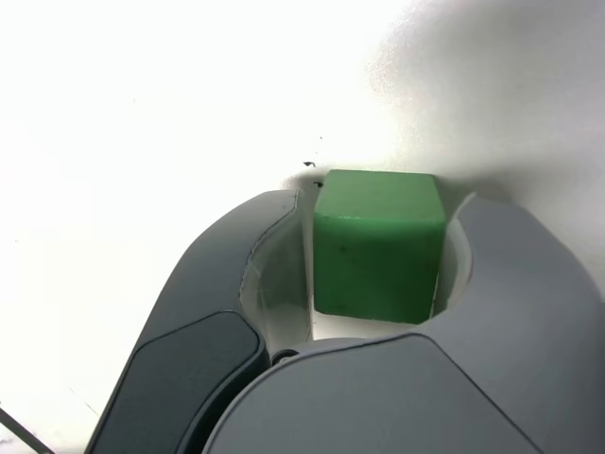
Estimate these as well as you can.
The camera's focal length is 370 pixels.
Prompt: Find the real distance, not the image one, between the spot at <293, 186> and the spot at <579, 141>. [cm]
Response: 10.2 centimetres.

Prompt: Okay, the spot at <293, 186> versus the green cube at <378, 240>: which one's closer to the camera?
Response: The green cube at <378, 240>.

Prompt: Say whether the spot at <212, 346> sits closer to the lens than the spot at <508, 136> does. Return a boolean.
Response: True

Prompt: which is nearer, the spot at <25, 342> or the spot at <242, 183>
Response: The spot at <242, 183>.

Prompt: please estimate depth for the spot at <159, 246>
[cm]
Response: 18.3 centimetres.

